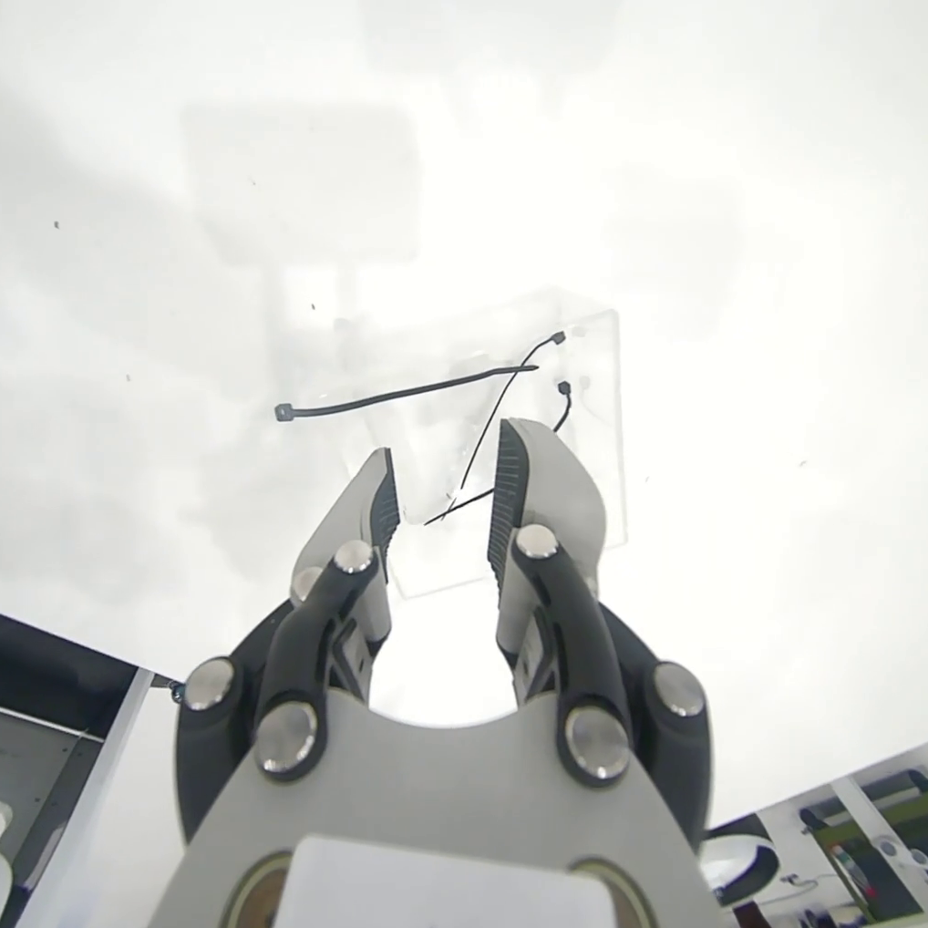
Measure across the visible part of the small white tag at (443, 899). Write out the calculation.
Real span ≈ 3.8 cm
Edge pixels: (282, 899), (611, 899)
Span in pixels = 611 − 282 = 329 px
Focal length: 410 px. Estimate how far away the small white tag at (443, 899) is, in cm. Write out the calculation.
Depth = focal length × real span / span in pixels = 410 × 3.8 / 329 = 4.7 cm
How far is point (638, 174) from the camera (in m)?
0.133
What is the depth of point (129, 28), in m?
0.108
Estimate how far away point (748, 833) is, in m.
1.601
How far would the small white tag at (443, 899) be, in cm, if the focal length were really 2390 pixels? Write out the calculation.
Depth = focal length × real span / span in pixels = 2390 × 3.8 / 329 = 27.6 cm
